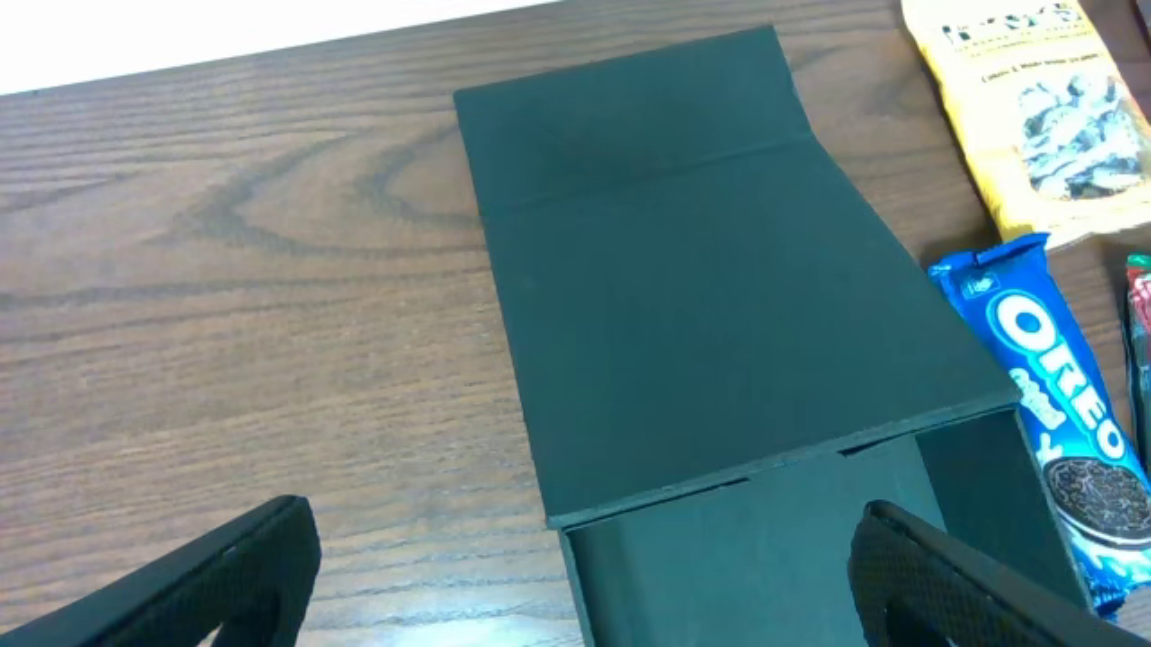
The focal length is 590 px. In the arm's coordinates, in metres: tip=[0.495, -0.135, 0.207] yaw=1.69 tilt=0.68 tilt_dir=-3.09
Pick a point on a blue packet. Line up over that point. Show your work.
Blue packet: at (997, 284)
Going straight down, the gripper lands at: (559, 489)
Error right in the picture ≈ 0.225 m
Error up in the picture ≈ 0.100 m
Picture right, in the arm's axes = (cos(yaw), sin(yaw)) = (cos(1.69), sin(1.69)) = (-0.119, 0.993)
Picture up, in the arm's axes = (-sin(yaw), cos(yaw)) = (-0.993, -0.119)
Move = error right × picture right + error up × picture up = 0.225 × (-0.119, 0.993) + 0.100 × (-0.993, -0.119) = (-0.126, 0.212) m
New position = tip + move = (0.495, -0.135) + (-0.126, 0.212) = (0.369, 0.077) m
Distance to move = √((-0.126)² + 0.212²) = 0.247 m
Lined up to begin with (within 0.02 m)? 0.247 ≥ 0.02, so no
